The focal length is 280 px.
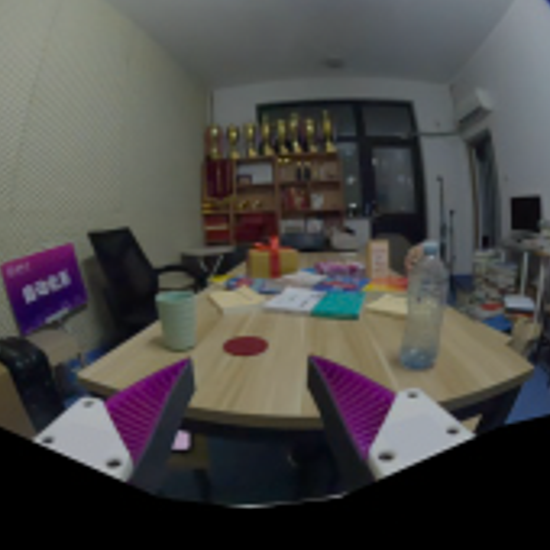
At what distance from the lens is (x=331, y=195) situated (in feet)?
11.901

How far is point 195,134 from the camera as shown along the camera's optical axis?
129.17 inches

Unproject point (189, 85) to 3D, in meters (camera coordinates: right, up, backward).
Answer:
(-1.063, 2.415, -2.907)

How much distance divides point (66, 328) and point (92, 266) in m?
0.509

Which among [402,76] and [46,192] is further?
[402,76]

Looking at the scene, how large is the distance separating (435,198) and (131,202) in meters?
3.950

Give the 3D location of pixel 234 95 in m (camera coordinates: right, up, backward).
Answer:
(-0.562, 2.673, -3.584)

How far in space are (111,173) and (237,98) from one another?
2632mm

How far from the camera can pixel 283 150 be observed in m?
3.494

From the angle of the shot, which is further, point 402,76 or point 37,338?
point 402,76

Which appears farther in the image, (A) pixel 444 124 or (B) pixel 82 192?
(A) pixel 444 124

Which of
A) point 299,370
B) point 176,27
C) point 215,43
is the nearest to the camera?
point 299,370

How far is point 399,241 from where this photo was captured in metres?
3.209

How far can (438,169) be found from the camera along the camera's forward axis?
349.3 cm

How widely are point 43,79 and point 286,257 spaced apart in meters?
1.841

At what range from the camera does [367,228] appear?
378.2 cm

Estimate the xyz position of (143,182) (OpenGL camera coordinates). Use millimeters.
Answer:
(-1210, 845, -2324)

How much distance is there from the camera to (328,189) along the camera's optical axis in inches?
142.48

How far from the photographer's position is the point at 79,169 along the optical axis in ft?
4.920

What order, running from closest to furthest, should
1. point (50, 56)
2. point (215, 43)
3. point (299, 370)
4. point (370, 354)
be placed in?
1. point (299, 370)
2. point (370, 354)
3. point (50, 56)
4. point (215, 43)

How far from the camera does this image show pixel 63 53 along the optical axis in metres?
0.978

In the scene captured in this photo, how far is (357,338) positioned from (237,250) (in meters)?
2.593

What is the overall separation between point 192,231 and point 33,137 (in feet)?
8.076
